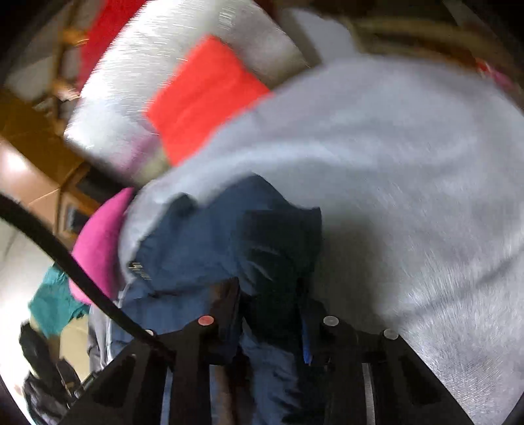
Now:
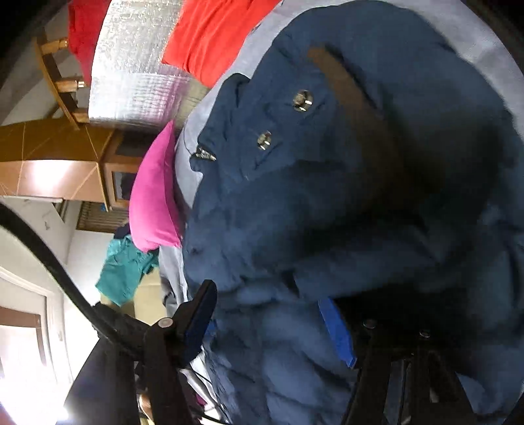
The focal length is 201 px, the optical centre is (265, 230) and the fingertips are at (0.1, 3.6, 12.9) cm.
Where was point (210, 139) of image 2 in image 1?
[147, 257]
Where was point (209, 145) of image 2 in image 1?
[145, 264]
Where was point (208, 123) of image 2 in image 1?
[148, 241]
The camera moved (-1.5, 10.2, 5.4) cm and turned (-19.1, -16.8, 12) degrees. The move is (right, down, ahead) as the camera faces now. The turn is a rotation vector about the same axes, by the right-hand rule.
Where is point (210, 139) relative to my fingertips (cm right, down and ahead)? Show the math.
Same point in image 1: (147, 257)
Lens distortion: too large to triangulate
Depth by eye ≈ 25.1 cm
Right of the camera ≈ -7.6 cm
Down from the camera ≈ -12.6 cm
From the fingertips = (right, down, depth) − fingertips = (-7.6, -12.6, 25.1) − (0.1, 3.6, 12.9) = (-7.7, -16.2, 12.2) cm
Would the fingertips close on that exact spot? no
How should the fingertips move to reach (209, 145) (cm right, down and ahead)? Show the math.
Same point in image 1: (145, 264)
Lens distortion: too large to triangulate
Depth by eye ≈ 25.5 cm
Right of the camera ≈ -7.8 cm
Down from the camera ≈ -11.8 cm
From the fingertips = (right, down, depth) − fingertips = (-7.8, -11.8, 25.5) − (0.1, 3.6, 12.9) = (-7.9, -15.4, 12.6) cm
Would the fingertips close on that exact spot? no
